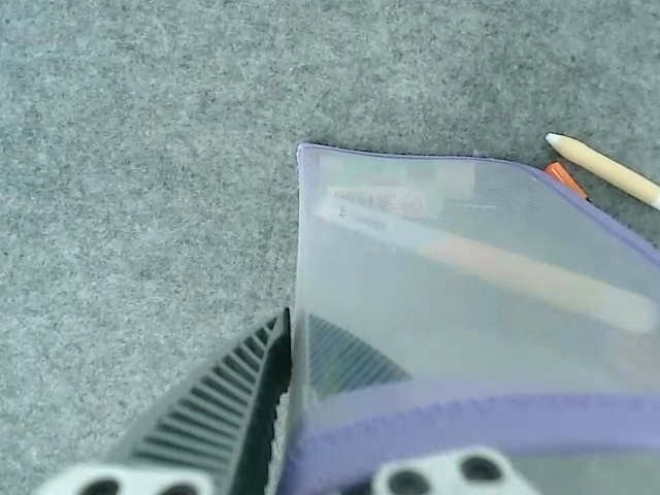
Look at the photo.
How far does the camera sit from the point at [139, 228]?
26.8 centimetres

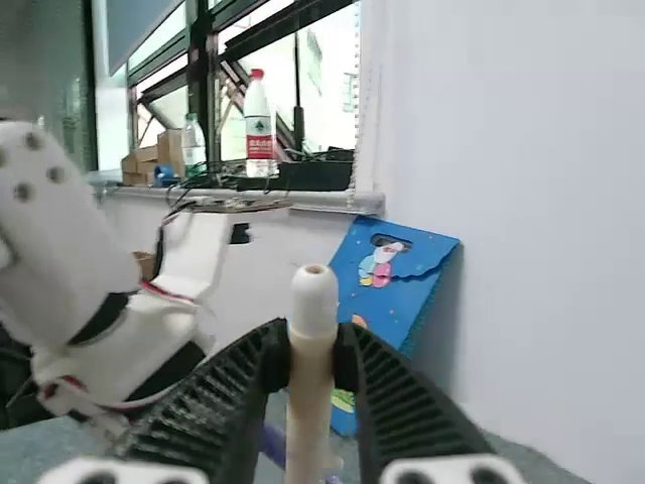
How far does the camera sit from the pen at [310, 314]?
11.9 centimetres

